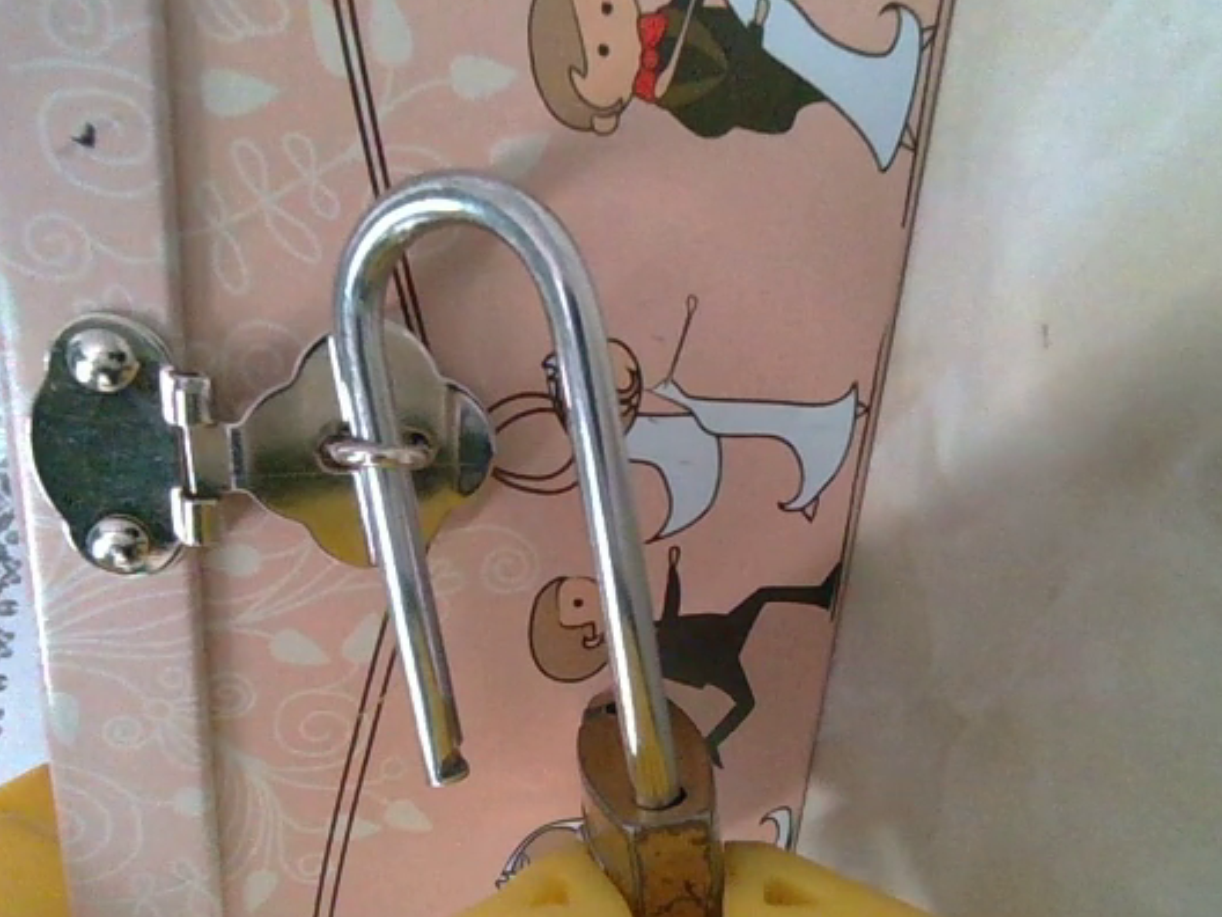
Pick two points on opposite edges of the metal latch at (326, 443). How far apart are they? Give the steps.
Physical size ≈ 4.4 cm
Opposite edges: (31, 443), (491, 443)
Size in the image = 491 - 31 = 460 px
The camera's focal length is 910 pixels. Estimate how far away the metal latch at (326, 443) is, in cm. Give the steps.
Distance from the camera = focal length × physical size / size in the image = 910 × 4.4 / 460 = 8.7 cm
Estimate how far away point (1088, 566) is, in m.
0.072
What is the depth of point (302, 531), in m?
0.097
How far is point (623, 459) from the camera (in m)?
0.078
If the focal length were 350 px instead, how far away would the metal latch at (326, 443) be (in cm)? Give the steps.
Distance from the camera = focal length × physical size / size in the image = 350 × 4.4 / 460 = 3.3 cm
